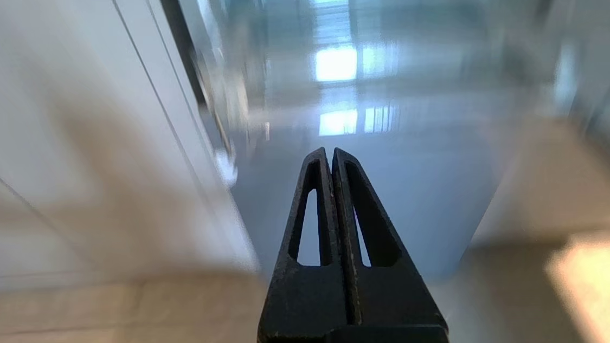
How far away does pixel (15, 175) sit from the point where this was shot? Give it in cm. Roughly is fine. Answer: 79 cm
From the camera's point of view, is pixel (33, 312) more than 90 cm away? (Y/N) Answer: Y
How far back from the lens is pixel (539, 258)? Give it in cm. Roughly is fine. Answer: 120 cm
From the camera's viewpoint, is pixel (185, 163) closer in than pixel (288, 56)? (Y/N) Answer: N
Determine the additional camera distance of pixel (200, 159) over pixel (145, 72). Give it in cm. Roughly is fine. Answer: 17 cm
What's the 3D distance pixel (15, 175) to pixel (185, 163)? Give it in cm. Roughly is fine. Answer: 39 cm
